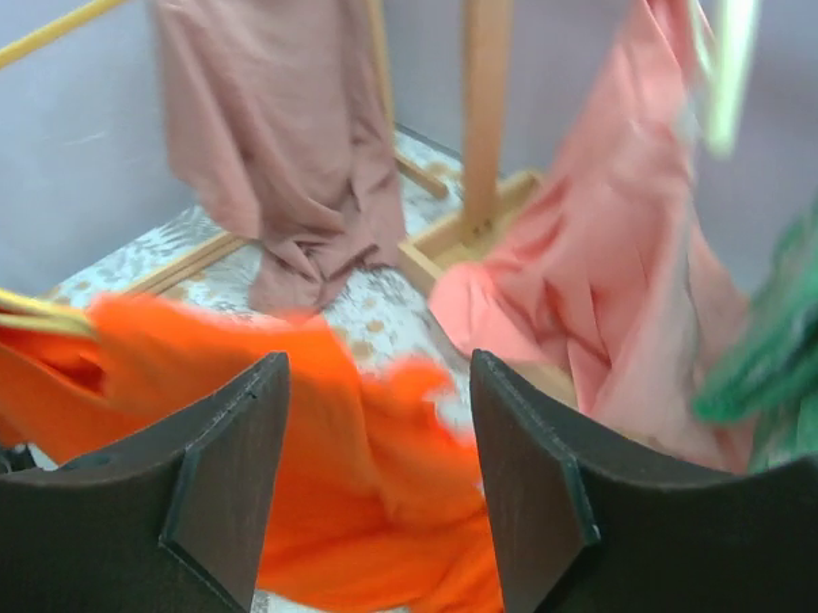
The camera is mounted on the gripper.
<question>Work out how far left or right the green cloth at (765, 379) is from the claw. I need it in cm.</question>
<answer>25.1 centimetres right.</answer>
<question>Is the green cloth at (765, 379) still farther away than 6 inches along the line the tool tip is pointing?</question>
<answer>No.</answer>
